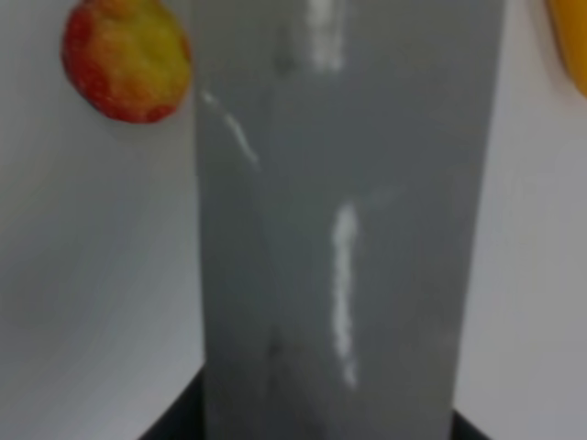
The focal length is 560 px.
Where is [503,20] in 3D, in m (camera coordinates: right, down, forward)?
(0.134, -0.129, 0.363)

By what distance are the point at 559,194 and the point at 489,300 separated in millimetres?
85

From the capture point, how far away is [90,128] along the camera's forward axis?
0.30m

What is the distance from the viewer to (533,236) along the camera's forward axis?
15.01 inches

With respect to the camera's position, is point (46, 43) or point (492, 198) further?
point (492, 198)

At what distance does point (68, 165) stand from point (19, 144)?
26 mm

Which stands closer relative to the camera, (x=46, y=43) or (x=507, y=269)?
(x=46, y=43)

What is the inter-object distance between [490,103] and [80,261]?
271mm

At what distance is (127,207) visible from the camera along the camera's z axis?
1.002 ft

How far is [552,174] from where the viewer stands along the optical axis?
14.89 inches

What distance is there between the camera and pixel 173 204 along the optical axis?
309 mm

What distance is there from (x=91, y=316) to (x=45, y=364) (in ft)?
0.12

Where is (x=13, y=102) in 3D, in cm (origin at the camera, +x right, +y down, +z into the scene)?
(-14.7, -6.2, 29.4)

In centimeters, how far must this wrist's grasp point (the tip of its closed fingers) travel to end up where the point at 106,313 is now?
21.9

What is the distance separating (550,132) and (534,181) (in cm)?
3.4

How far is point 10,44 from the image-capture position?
0.29 meters

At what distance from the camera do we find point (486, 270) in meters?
0.38

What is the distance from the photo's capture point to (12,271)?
0.996ft

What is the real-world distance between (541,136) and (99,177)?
280 mm

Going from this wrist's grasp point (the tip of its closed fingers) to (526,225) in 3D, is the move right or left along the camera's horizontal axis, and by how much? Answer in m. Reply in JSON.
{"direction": "right", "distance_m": 0.154}

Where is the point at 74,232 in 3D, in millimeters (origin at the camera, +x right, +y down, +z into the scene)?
(-119, 6, 304)

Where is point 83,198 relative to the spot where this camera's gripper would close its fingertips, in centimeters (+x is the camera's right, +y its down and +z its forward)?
(-11.7, -4.2, 18.2)

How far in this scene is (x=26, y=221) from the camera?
301mm
